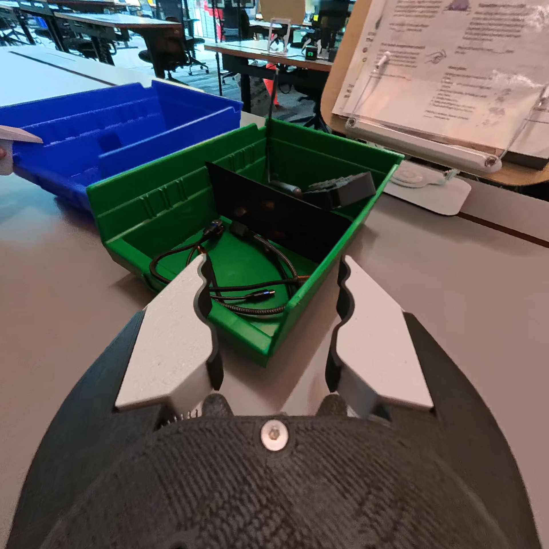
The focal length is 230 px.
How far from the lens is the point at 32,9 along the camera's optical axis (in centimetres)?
284.0

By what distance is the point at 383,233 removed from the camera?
35.0 centimetres

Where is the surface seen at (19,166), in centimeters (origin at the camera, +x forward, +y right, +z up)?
(31.3, -34.6, 14.6)

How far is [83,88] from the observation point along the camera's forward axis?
69.4cm

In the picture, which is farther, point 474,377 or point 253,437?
point 474,377

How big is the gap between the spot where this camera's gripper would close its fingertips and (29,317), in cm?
26.0

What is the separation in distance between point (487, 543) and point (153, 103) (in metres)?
0.639

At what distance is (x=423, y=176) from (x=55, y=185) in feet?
2.016

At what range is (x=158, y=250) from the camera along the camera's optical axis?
27.8 centimetres

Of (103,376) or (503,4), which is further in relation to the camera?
(503,4)

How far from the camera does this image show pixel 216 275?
0.897 ft

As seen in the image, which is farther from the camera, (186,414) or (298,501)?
(186,414)

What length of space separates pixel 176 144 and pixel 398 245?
34.4cm

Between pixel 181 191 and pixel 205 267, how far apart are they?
7.66 inches

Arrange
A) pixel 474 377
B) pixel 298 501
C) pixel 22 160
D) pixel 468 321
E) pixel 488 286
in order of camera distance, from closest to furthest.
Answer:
pixel 298 501 < pixel 474 377 < pixel 468 321 < pixel 488 286 < pixel 22 160

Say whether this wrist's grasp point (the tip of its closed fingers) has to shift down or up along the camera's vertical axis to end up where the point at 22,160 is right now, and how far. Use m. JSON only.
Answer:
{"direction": "up", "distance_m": 0.142}

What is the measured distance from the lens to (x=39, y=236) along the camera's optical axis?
302mm

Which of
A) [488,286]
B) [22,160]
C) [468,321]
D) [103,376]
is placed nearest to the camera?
[103,376]

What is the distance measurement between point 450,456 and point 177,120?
1.969ft

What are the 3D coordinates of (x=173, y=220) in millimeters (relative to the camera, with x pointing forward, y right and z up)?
(280, -122, 66)

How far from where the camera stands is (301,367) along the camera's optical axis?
0.694 feet

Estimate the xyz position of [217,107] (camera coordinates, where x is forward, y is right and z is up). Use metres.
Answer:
(0.413, -0.103, 0.298)

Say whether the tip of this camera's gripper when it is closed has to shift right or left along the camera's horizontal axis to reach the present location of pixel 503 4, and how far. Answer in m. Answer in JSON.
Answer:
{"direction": "right", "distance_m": 0.264}

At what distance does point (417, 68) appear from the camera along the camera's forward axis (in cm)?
31.6

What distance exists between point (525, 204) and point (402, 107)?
0.324m

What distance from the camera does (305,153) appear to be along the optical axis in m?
0.353

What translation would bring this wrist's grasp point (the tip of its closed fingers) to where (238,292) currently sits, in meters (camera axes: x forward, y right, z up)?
(0.108, -0.041, -0.035)
